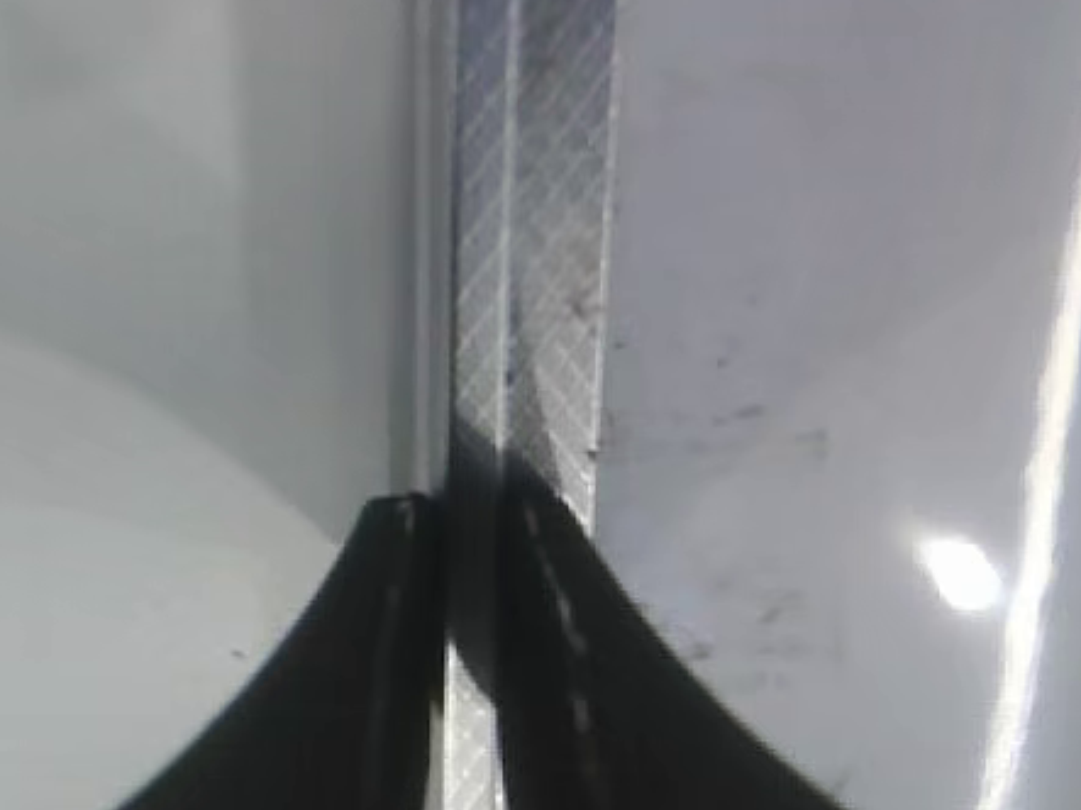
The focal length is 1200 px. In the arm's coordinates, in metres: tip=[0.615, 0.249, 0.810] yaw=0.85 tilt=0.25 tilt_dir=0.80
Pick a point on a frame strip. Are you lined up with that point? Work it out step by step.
Frame strip: pixel (530, 91)
Spot straight below the gripper: (466, 585)
Gap right in the image ≈ 0.006 m
Gap up in the image ≈ 0.049 m
Image right, in the arm's axes = (cos(yaw), sin(yaw)) = (cos(0.85), sin(0.85)) = (0.660, 0.751)
Image up, in the arm's axes = (-sin(yaw), cos(yaw)) = (-0.751, 0.660)
Move = gap right × image right + gap up × image up = 0.006 × (0.660, 0.751) + 0.049 × (-0.751, 0.660) = (-0.033, 0.037) m
New position = tip + move = (0.615, 0.249) + (-0.033, 0.037) = (0.582, 0.286) m
Length of the move = √((-0.033)² + 0.037²) = 0.050 m
Lined up (within 0.02 m)? 0.050 ≥ 0.02, so no
